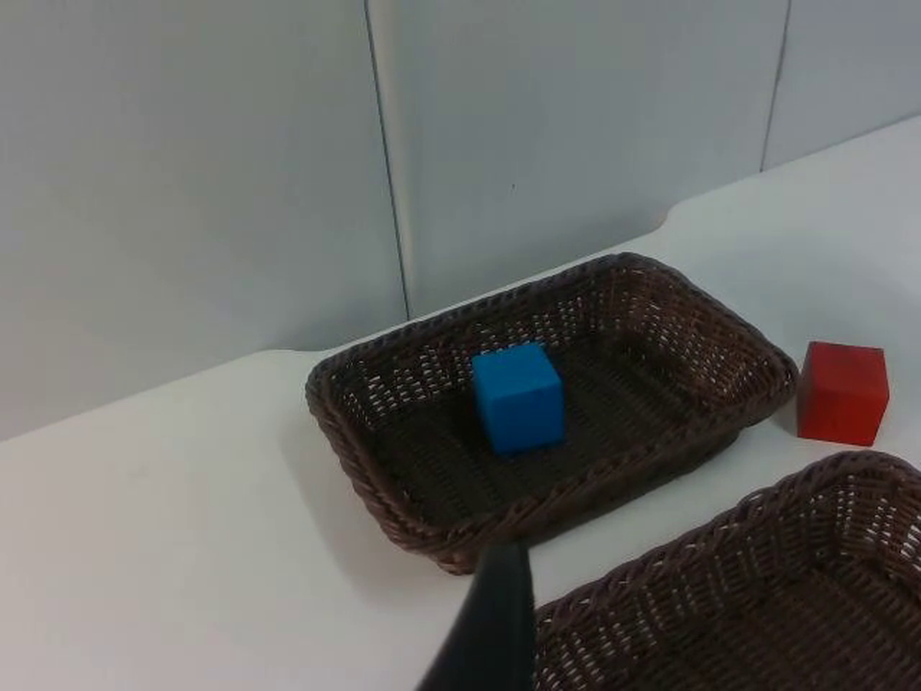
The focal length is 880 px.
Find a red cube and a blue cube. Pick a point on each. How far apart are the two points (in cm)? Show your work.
Red cube: pixel (844, 393), depth ≈ 58.8 cm
Blue cube: pixel (517, 396), depth ≈ 56.9 cm
Offset in the image plane ≈ 21.6 cm
Depth offset = 58.8 − 56.9 = 1.9 cm
Total distance = √(offset in the image plane² + depth offset²) = √(21.6² + 1.9²) = 21.7 cm
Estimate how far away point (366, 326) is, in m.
0.768
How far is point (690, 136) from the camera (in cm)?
82.4
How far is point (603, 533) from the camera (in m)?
0.566
